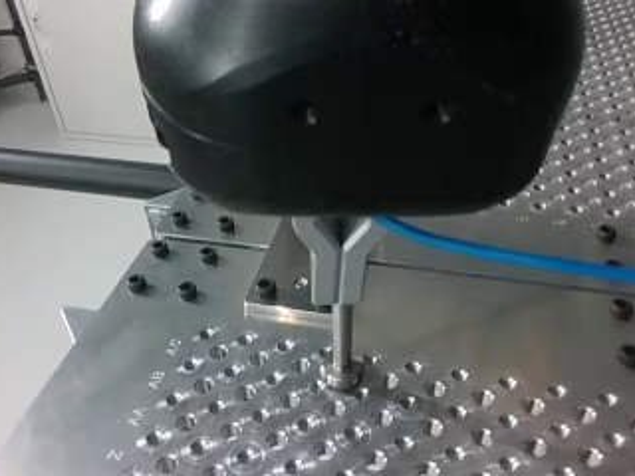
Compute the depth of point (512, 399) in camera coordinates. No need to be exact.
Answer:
Approximately 261 mm
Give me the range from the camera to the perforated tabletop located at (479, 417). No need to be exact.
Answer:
Approximately 254 mm
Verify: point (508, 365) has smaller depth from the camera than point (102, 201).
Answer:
Yes
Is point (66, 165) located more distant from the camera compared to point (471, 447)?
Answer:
Yes
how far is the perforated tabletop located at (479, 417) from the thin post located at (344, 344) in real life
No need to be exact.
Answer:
Approximately 63 mm
